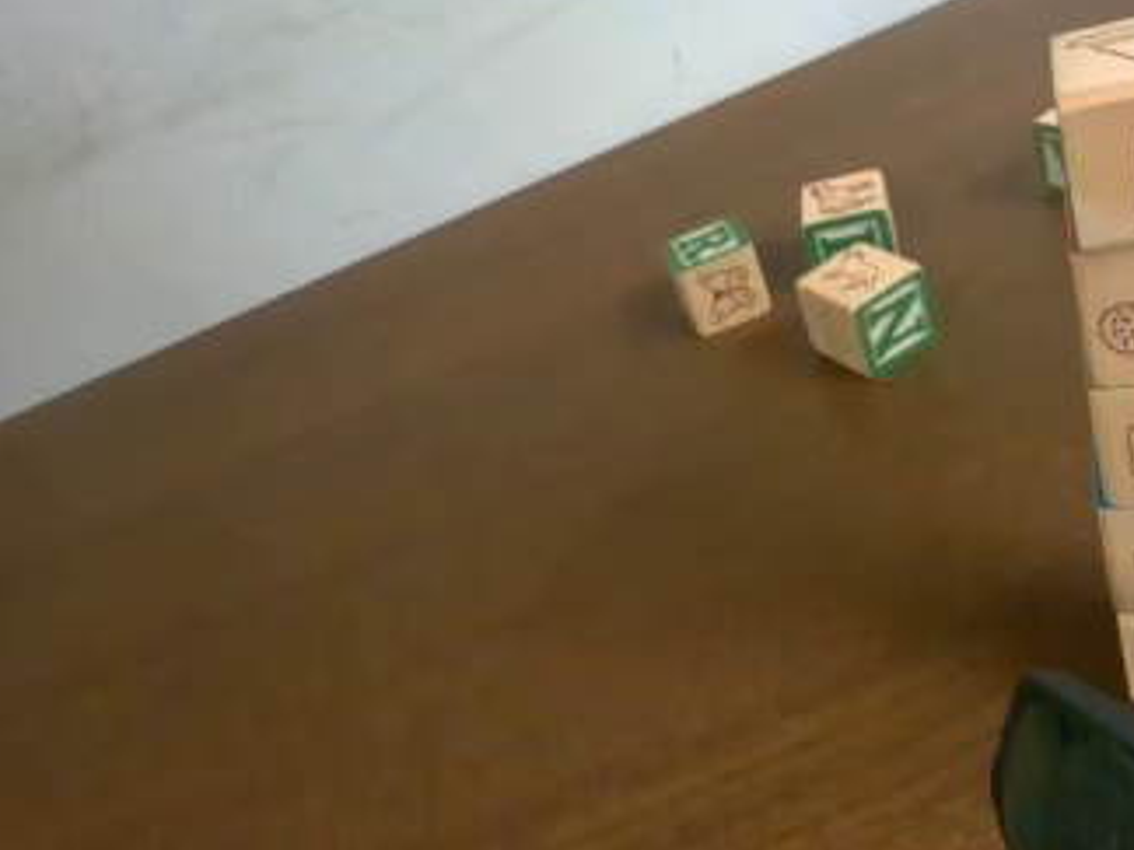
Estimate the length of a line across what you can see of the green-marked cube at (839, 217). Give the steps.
Actual size ≈ 3.0 cm
Endpoints: (804, 224), (890, 208)
Size in pixels = √((890 - 804)² + (224 - 208)²) = 87 px
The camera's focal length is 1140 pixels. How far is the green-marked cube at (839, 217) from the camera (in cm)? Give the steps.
Distance = focal length × actual size / size in pixels = 1140 × 3.0 / 87 = 39.3 cm
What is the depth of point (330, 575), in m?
0.415
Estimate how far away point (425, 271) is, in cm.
59.3
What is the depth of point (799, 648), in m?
0.305
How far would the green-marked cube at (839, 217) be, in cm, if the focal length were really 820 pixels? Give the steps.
Distance = focal length × actual size / size in pixels = 820 × 3.0 / 87 = 28.3 cm
